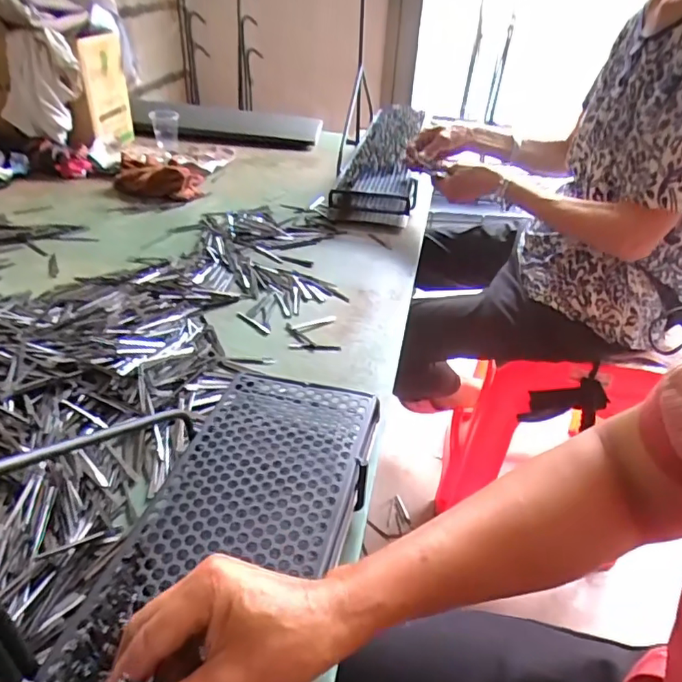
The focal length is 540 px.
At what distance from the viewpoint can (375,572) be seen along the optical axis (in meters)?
0.305

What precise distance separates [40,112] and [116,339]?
78.9cm

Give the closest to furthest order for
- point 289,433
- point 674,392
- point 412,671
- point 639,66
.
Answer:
1. point 674,392
2. point 412,671
3. point 289,433
4. point 639,66

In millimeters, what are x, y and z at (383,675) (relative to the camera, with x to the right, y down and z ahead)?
(32, 250, 407)

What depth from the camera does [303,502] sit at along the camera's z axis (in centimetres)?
41.9

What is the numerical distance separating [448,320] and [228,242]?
0.405 meters

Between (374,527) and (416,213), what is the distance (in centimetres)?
67.8

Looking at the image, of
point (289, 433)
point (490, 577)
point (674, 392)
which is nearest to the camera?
point (674, 392)

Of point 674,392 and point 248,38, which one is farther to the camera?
point 248,38

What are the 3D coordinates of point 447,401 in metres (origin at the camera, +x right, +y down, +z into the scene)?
(0.243, 0.137, 1.227)

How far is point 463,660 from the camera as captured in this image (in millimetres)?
420

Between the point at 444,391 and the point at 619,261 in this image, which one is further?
the point at 444,391

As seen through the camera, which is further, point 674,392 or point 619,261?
point 619,261

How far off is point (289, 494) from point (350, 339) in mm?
328

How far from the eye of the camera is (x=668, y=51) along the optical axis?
2.232ft

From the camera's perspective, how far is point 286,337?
0.719m

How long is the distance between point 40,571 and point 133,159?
1024 mm

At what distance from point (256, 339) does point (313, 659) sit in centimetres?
47.6

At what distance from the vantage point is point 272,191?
1.169 m

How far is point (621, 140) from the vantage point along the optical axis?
2.510 feet

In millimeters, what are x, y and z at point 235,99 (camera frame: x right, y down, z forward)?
(-453, -1038, 2297)

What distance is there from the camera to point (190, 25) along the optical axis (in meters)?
2.015

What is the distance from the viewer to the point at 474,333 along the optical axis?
87.6 cm
